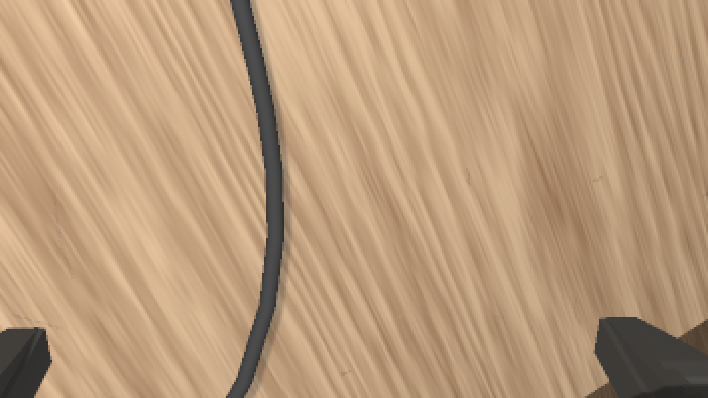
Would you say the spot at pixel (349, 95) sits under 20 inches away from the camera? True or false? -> true
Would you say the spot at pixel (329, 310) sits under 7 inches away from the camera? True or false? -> false
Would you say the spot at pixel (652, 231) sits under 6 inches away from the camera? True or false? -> false
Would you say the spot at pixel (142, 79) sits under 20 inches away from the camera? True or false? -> true
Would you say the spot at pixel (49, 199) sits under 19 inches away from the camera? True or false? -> true
